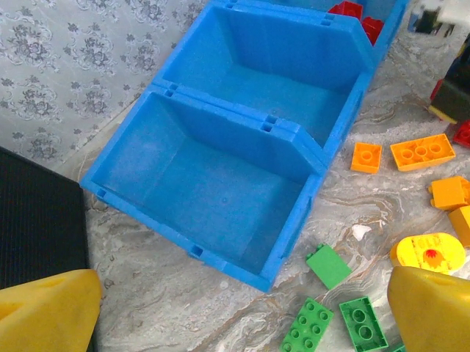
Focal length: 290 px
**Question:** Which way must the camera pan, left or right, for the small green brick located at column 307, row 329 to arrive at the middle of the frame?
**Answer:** right

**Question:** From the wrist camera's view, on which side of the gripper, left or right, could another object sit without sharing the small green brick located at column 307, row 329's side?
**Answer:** left

